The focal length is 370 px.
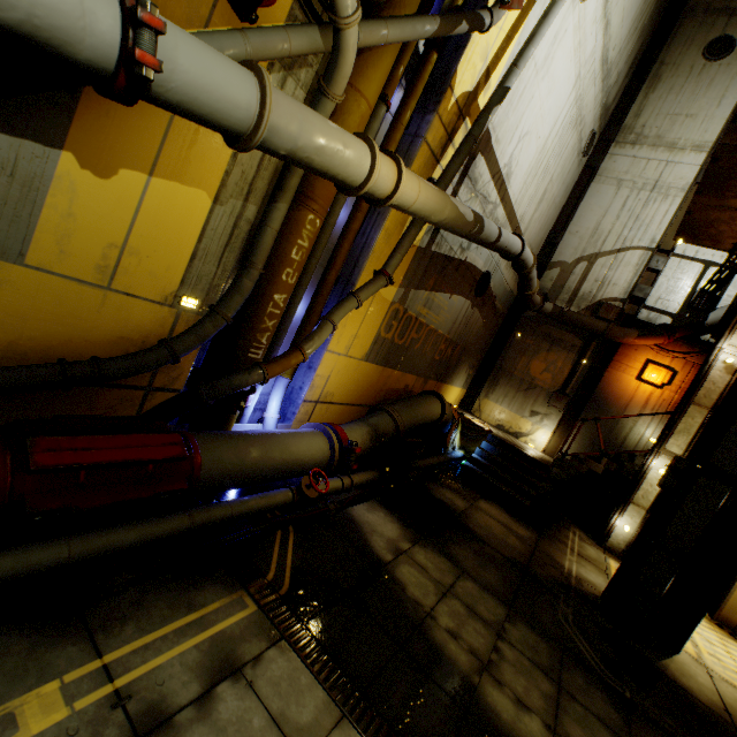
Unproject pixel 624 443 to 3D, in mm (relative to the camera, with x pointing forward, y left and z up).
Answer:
(12164, -8458, -2490)

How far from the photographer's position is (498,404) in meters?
14.3

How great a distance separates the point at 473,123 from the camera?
21.9 ft

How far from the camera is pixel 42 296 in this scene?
10.9 feet

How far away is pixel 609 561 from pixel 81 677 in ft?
35.6

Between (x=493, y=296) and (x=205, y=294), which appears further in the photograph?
(x=493, y=296)

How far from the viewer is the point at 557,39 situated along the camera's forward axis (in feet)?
27.1

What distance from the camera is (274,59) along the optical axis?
11.9 ft

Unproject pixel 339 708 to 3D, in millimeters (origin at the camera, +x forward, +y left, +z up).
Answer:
(2893, 231, -2671)

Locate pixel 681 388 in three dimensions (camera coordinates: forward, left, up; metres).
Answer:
(11.62, -9.86, -0.64)

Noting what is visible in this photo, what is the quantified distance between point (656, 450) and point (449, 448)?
17.6ft

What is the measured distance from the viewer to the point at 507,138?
848cm

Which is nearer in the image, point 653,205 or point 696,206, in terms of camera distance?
point 696,206

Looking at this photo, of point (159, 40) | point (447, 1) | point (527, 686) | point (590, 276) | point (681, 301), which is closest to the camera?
point (159, 40)

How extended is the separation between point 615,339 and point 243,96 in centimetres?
1306

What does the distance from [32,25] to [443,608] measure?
609 centimetres

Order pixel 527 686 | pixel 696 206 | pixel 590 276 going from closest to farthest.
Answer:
pixel 527 686 < pixel 696 206 < pixel 590 276

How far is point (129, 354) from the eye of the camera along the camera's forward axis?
399cm

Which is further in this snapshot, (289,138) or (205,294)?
(205,294)

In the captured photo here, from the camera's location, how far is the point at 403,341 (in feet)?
29.4

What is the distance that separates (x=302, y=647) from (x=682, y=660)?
6.93 m

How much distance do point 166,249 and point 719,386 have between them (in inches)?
484

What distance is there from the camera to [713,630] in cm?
802
